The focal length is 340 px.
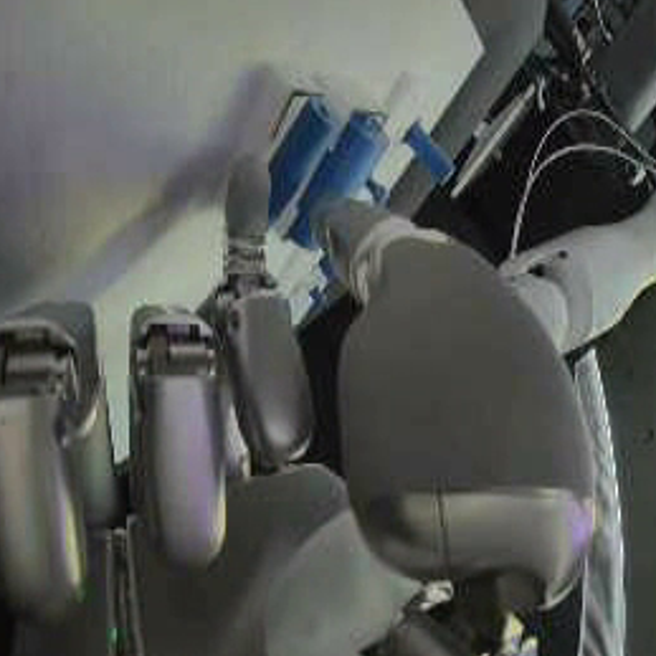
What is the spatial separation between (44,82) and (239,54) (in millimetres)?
55

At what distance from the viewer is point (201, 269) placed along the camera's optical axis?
159 millimetres

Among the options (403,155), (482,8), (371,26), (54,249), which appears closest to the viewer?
(54,249)

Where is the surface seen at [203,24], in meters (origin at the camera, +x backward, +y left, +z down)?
(-0.068, 0.031, -0.061)

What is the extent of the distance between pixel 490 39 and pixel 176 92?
30.8 centimetres

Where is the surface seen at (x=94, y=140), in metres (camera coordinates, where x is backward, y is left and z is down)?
(-0.068, 0.059, -0.037)

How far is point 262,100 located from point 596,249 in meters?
0.43

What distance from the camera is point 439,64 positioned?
20.2 cm

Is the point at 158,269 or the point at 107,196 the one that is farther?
the point at 158,269

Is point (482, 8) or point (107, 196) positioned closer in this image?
point (107, 196)

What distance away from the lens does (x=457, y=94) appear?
0.30 m

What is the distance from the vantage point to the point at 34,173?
0.06 meters

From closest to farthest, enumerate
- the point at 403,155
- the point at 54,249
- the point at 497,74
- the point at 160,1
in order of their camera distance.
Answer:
the point at 160,1 → the point at 54,249 → the point at 403,155 → the point at 497,74

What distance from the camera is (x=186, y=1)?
60 mm

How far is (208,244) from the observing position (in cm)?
14.8

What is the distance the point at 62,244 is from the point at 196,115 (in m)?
0.05

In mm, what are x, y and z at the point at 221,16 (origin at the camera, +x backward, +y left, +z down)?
(-70, 27, -64)

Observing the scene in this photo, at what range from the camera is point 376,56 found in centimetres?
13.8

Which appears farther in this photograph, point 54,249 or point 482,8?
point 482,8

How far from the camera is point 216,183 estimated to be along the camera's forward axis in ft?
0.40

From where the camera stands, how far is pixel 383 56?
0.467 feet

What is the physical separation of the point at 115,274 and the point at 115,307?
0.72 inches

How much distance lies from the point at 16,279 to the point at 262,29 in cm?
9.6
